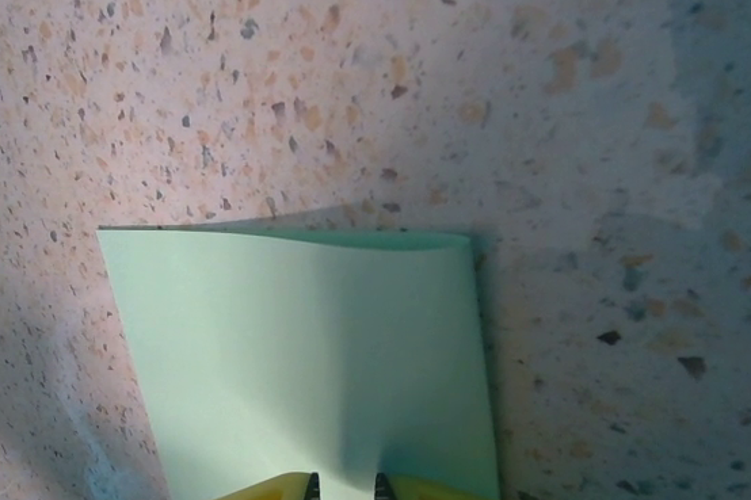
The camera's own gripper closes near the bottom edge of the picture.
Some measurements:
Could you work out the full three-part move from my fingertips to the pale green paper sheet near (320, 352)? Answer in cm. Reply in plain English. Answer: 0.5 cm to the left, 2.5 cm up and 0.8 cm forward in the hand's frame.
